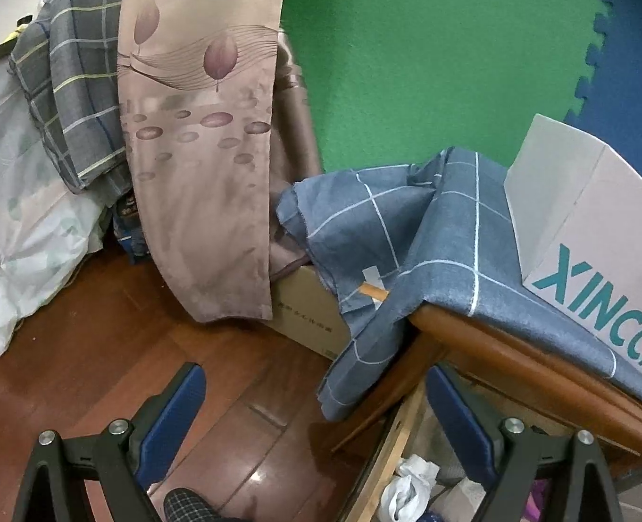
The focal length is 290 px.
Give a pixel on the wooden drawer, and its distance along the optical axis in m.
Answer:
[393,454], 0.237 m

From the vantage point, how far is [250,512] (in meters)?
0.406

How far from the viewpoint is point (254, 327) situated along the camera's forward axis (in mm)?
749

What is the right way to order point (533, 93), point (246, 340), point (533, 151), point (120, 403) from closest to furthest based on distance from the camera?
point (533, 151) → point (533, 93) → point (120, 403) → point (246, 340)

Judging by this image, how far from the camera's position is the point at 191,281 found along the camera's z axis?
593mm

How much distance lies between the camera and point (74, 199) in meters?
0.621

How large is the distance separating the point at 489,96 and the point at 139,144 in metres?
0.653

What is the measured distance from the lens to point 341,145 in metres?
0.608

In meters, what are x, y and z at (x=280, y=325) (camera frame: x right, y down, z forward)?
(-0.100, 0.160, 0.709)

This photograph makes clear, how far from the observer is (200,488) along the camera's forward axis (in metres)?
0.422

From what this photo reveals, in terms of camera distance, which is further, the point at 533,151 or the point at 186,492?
the point at 186,492

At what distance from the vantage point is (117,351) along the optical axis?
60.3 cm

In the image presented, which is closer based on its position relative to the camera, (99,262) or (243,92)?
(243,92)

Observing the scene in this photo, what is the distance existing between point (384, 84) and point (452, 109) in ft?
0.481

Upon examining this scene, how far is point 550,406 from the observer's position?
19.5 centimetres

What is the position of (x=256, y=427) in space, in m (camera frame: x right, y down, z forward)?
(-0.142, 0.361, 0.552)

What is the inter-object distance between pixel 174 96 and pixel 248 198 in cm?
24.5

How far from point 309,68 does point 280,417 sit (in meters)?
0.794
